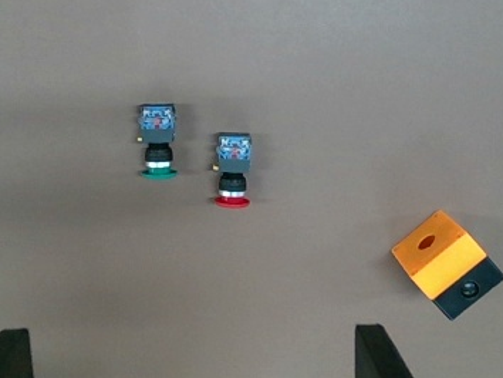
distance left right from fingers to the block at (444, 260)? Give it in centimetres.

22.5 cm right

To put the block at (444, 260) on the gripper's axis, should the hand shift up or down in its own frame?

down

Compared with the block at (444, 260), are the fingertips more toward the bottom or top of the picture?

bottom

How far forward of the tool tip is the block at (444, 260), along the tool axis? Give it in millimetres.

366 mm

